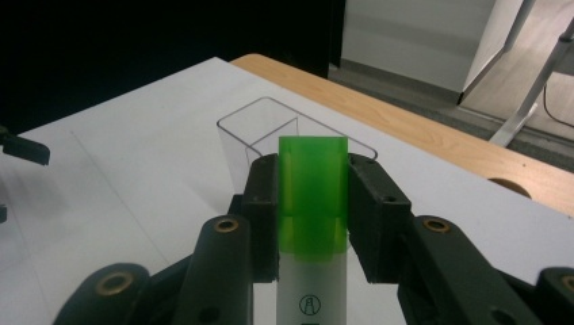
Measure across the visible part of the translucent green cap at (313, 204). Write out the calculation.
Physical size ≈ 3.9 cm
Endpoints: (313, 137), (313, 260)
Size in the image = 260 − 137 = 123 px
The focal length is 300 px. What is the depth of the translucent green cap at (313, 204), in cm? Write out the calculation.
Depth = focal length × physical size / size in the image = 300 × 3.9 / 123 = 9.5 cm
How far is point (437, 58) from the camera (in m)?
1.586
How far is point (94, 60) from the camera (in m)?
0.821
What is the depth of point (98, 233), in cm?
29.9
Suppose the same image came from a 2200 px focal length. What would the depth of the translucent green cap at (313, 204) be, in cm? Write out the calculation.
Depth = focal length × physical size / size in the image = 2200 × 3.9 / 123 = 69.8 cm
